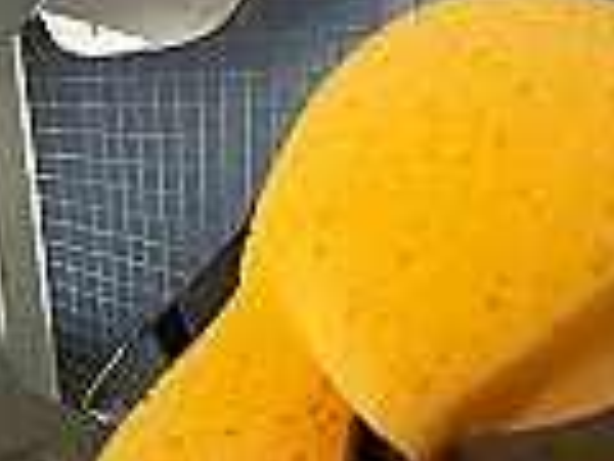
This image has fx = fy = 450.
1. Range to the spot at pixel [161, 289]?
0.909m
2. please estimate depth for the spot at pixel [314, 53]
0.633m
3. Based on this photo, what's the distance between the spot at pixel [176, 94] and the spot at pixel [314, 53]?
0.289m
